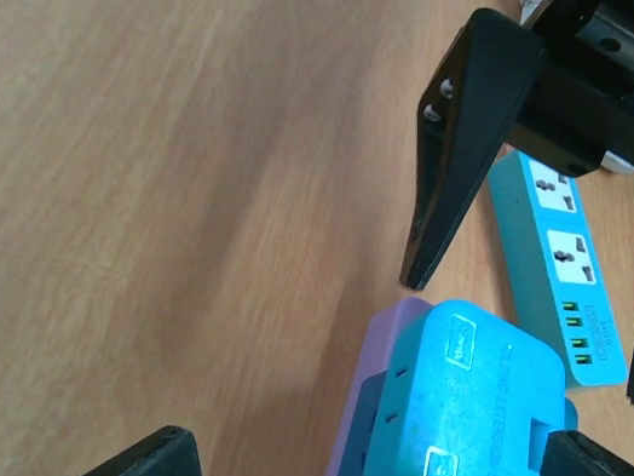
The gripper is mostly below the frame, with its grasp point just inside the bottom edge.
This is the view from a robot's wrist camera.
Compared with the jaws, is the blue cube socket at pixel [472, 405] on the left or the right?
right
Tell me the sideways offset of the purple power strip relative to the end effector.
0.6 cm right
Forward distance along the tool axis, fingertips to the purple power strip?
approximately 12.4 cm
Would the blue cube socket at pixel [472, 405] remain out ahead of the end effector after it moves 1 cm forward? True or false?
true
